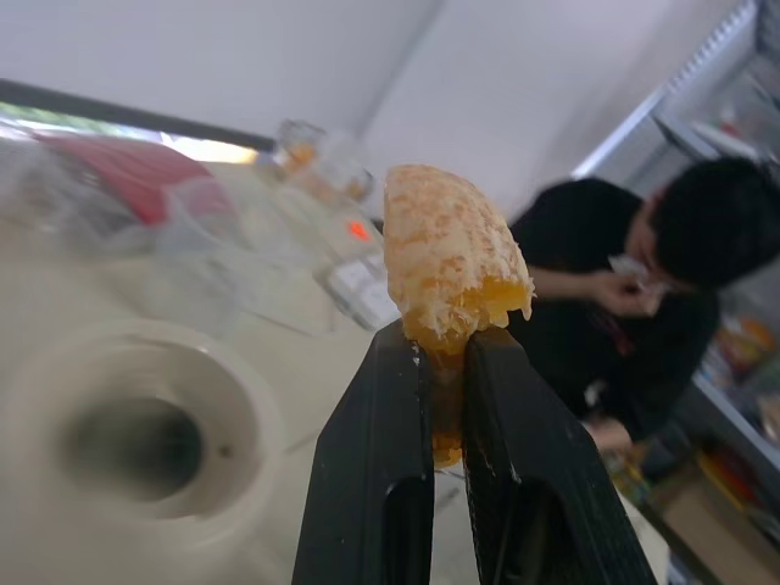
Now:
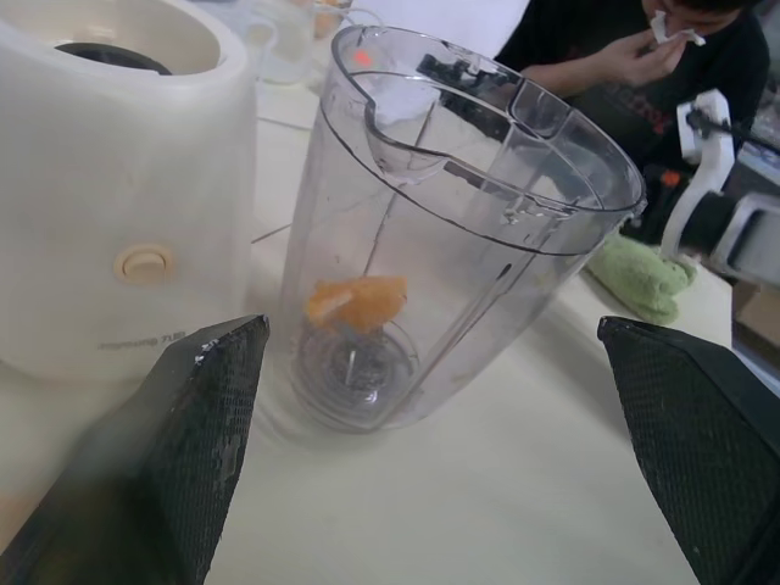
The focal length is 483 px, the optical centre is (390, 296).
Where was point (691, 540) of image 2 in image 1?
on the gripper
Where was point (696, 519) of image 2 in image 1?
on the gripper
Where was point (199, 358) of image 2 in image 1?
on the gripper
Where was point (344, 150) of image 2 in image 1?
out of view
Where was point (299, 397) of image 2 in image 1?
out of view
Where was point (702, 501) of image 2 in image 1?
on the gripper
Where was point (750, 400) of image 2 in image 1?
on the gripper
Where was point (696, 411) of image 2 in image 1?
on the gripper
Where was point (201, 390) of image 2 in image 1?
on the gripper
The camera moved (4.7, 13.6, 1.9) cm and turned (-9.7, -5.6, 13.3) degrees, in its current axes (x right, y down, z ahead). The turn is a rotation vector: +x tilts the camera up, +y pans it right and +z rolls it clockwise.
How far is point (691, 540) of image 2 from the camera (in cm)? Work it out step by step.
Match in image 1: it moves with the camera, so can't triangulate
Estimated depth ≈ 7.0 cm
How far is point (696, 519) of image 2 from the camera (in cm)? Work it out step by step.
Match in image 1: it moves with the camera, so can't triangulate
Estimated depth ≈ 6.9 cm
